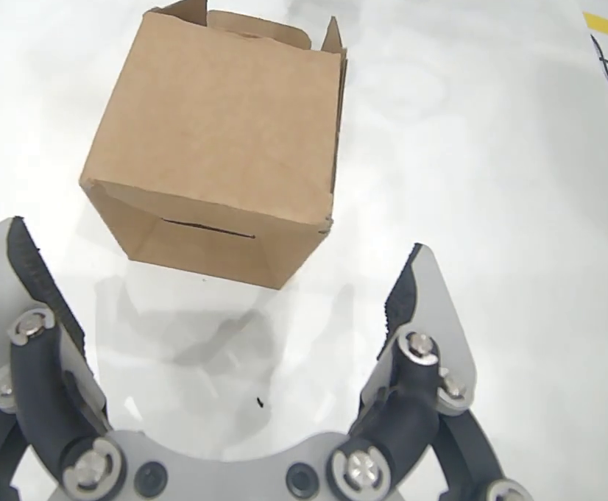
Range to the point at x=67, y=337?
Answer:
Roughly 0.074 metres
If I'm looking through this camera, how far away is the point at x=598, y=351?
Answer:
Roughly 0.231 metres
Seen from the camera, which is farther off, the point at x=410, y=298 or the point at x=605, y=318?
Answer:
The point at x=605, y=318
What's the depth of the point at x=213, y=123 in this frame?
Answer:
Roughly 0.117 metres
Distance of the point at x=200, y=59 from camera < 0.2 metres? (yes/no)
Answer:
Yes
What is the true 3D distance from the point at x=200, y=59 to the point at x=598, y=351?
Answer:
Roughly 0.267 metres
